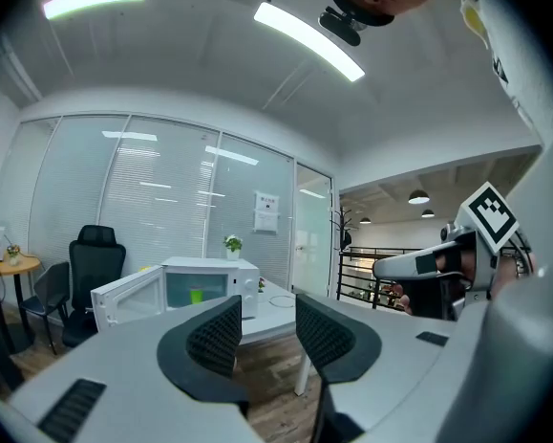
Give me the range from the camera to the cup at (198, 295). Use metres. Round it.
~0.6 m.
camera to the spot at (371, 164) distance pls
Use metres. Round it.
~2.2 m.
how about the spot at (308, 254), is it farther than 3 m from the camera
Nope.
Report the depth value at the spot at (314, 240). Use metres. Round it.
~2.3 m.
